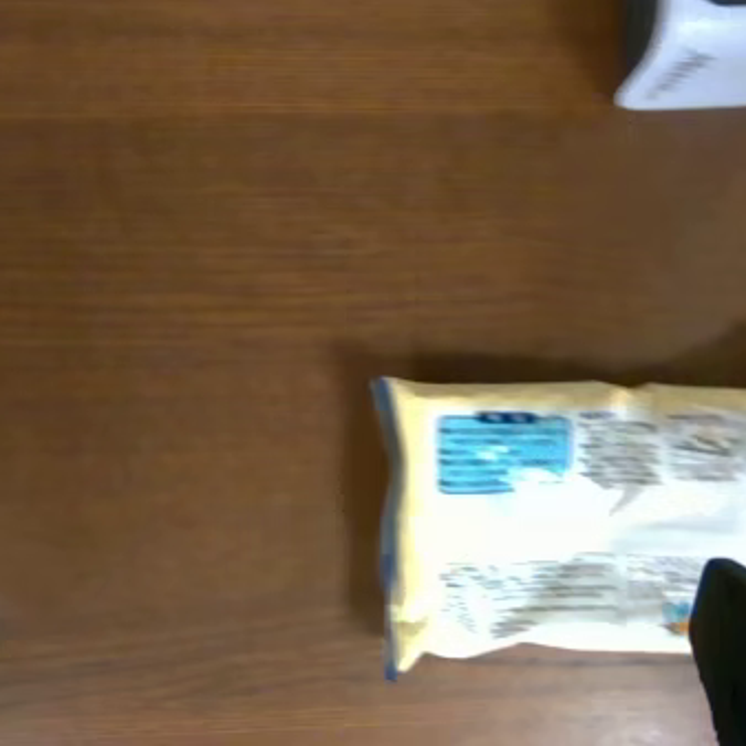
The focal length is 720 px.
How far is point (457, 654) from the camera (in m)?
0.33
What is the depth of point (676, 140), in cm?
34.8
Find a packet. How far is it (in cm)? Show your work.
Position in the image: (577, 488)
Opposite edges: (615, 387), (628, 649)
Size in the image = sqrt((628 - 615)^2 + (649 - 387)^2) = 262 px
Actual size: about 11.8 cm
Depth = focal length * actual size / size in the image = 720 * 11.8 / 262 = 32.4 cm
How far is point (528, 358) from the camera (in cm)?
34.6
